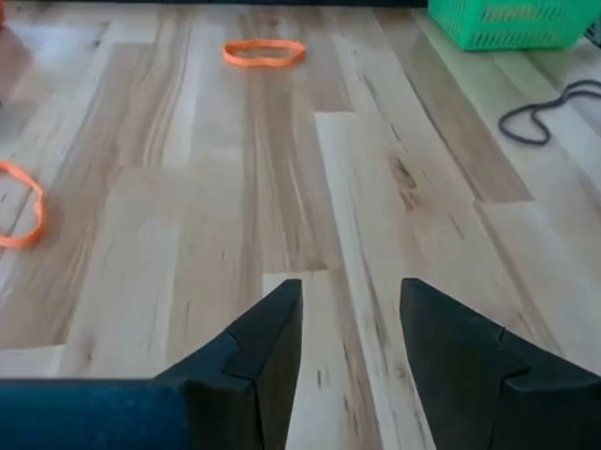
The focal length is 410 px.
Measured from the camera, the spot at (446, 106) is 32.0 cm away.
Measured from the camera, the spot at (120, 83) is 32.4 cm away.
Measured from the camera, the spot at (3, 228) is 22.6 cm away.
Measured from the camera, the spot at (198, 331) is 18.9 cm away.
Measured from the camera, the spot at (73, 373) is 17.5 cm away.
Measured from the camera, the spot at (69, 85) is 32.0 cm away.
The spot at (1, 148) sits 26.8 cm from the camera.
